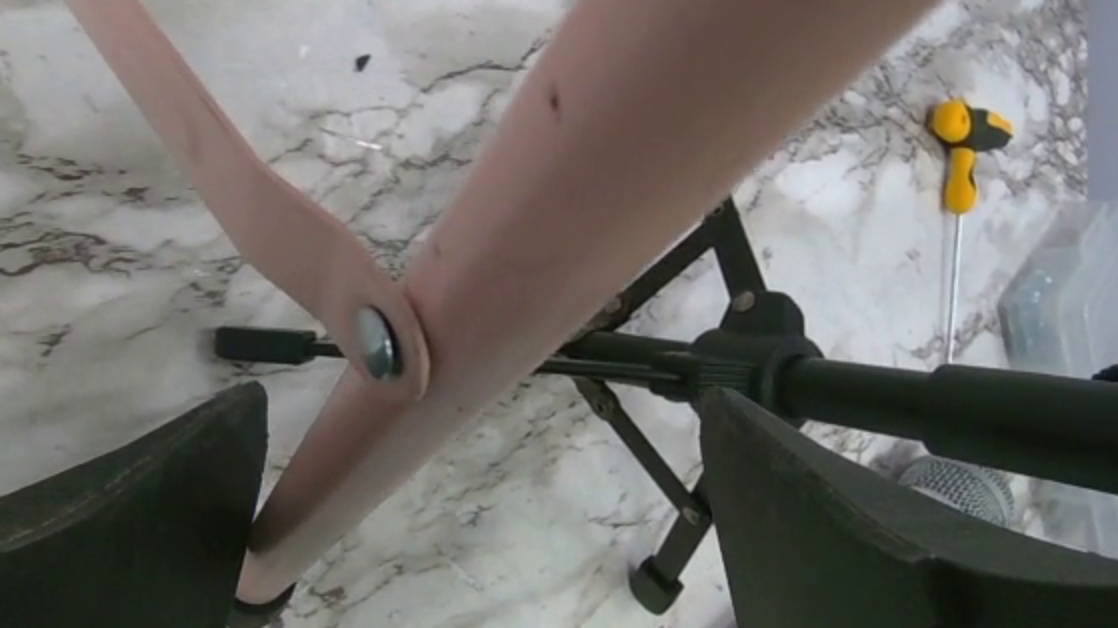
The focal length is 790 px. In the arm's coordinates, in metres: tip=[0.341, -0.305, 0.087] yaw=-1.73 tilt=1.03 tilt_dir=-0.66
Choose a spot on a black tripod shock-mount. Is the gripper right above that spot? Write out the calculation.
Black tripod shock-mount: pixel (1069, 431)
Spot straight below the gripper: (322, 373)
Offset right in the picture ≈ 0.065 m
Offset up in the picture ≈ -0.002 m
Picture right, in the arm's axes = (cos(yaw), sin(yaw)) = (cos(-1.73), sin(-1.73)) = (-0.159, -0.987)
Picture up, in the arm's axes = (-sin(yaw), cos(yaw)) = (0.987, -0.159)
Move = offset right · picture right + offset up · picture up = 0.065 · (-0.159, -0.987) + (-0.002) · (0.987, -0.159) = (-0.012, -0.064) m
Target = tip + move = (0.341, -0.305) + (-0.012, -0.064) = (0.329, -0.369) m
Length of the move = √((-0.012)² + (-0.064)²) = 0.065 m
Lined up (within 0.02 m)? 0.065 ≥ 0.02, so no
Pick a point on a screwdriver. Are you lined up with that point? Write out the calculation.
Screwdriver: pixel (967, 131)
Spot straight below the gripper: (322, 373)
Offset right in the picture ≈ 0.333 m
Offset up in the picture ≈ 0.101 m
Picture right, in the arm's axes = (cos(yaw), sin(yaw)) = (cos(-1.73), sin(-1.73)) = (-0.159, -0.987)
Picture up, in the arm's axes = (-sin(yaw), cos(yaw)) = (0.987, -0.159)
Move = offset right · picture right + offset up · picture up = 0.333 · (-0.159, -0.987) + 0.101 · (0.987, -0.159) = (0.047, -0.345) m
Target = tip + move = (0.341, -0.305) + (0.047, -0.345) = (0.388, -0.650) m
Length of the move = √(0.047² + (-0.345)²) = 0.348 m
Lined up (within 0.02 m)? 0.348 ≥ 0.02, so no
